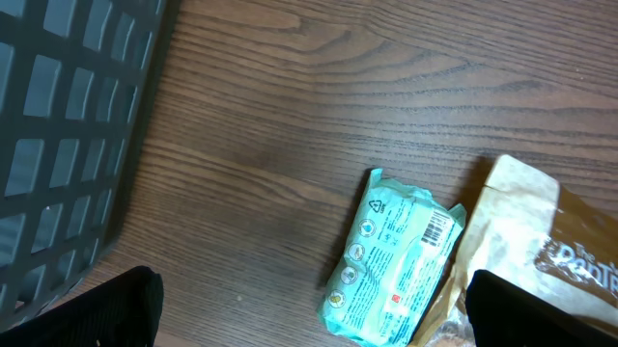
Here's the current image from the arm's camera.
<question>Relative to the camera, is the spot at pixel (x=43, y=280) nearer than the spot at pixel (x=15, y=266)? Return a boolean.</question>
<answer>false</answer>
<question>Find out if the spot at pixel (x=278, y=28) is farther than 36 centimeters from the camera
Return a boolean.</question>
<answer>false</answer>
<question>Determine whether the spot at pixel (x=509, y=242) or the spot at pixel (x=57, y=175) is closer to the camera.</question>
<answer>the spot at pixel (x=57, y=175)</answer>
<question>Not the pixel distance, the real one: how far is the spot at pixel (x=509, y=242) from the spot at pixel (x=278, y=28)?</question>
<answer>22.6 centimeters</answer>
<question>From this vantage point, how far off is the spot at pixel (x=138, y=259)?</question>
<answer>26.7 centimeters</answer>
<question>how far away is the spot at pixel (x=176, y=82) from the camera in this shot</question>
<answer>25.2 centimeters</answer>
